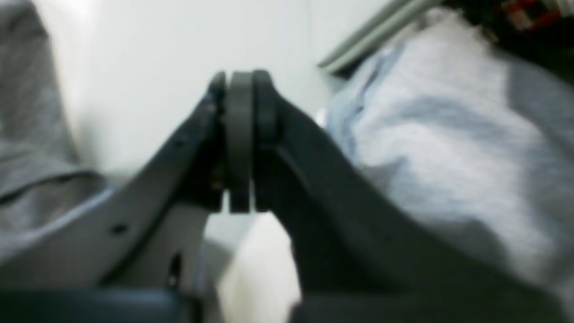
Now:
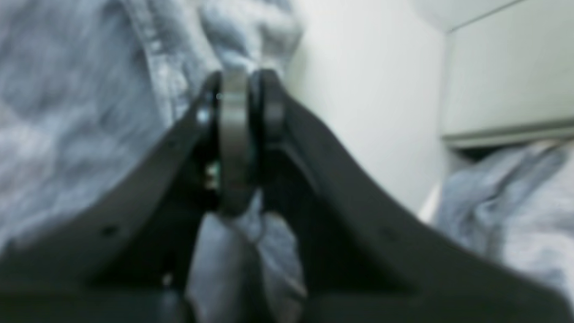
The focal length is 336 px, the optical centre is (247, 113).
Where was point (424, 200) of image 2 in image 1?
hidden
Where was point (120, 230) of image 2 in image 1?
on the gripper
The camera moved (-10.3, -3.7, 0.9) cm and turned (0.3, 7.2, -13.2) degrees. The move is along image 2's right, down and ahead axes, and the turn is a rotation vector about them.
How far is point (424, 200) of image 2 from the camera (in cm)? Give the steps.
In image 1: hidden, so can't triangulate
Estimated depth: about 22.2 cm
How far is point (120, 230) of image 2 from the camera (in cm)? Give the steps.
In image 1: it moves with the camera, so can't triangulate
Estimated depth: about 5.7 cm
